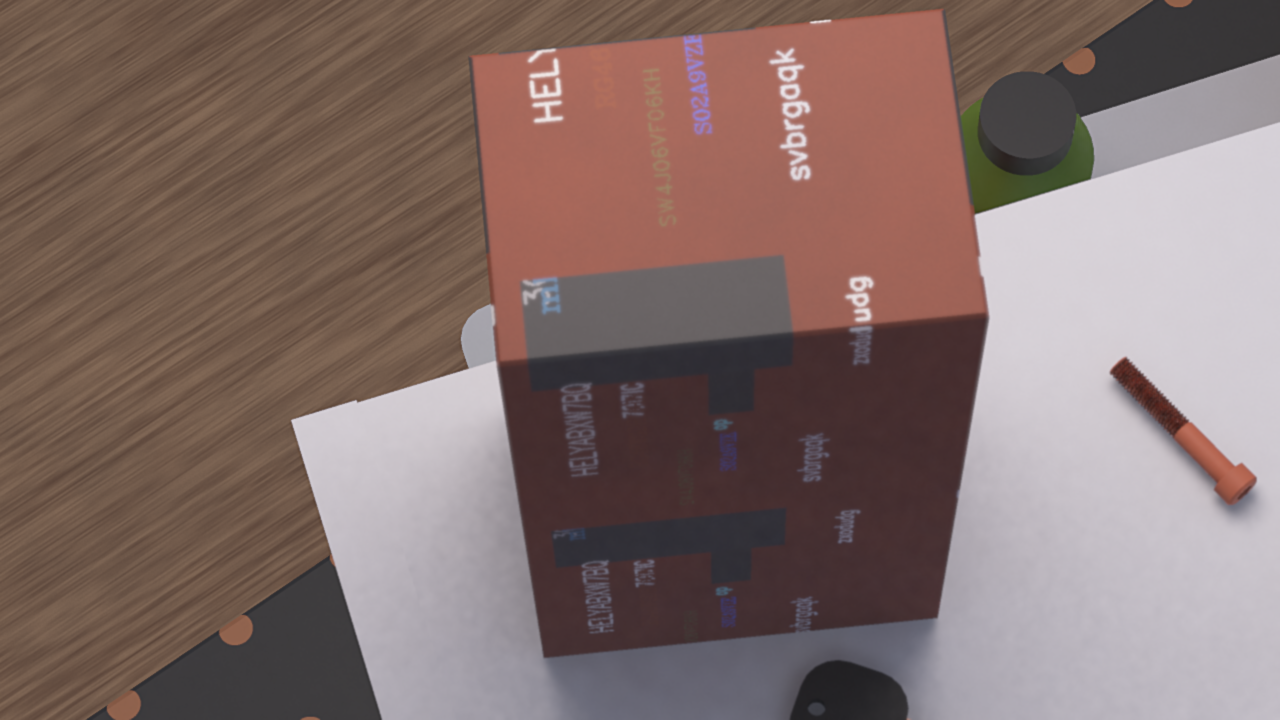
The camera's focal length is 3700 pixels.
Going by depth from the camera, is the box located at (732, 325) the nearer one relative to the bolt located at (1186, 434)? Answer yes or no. Yes.
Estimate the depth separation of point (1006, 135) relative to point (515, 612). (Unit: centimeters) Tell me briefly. 28.9 cm more distance.
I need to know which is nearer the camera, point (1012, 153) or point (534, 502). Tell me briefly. Closer: point (534, 502)
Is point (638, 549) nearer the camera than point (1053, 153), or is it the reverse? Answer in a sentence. Point (638, 549) sits closer.
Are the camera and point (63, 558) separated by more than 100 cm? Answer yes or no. Yes.
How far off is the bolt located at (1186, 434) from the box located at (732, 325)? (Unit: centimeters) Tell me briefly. Roughly 21.2 cm in a straight line.
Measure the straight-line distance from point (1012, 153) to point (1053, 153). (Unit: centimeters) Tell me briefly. 1.3 cm or so.
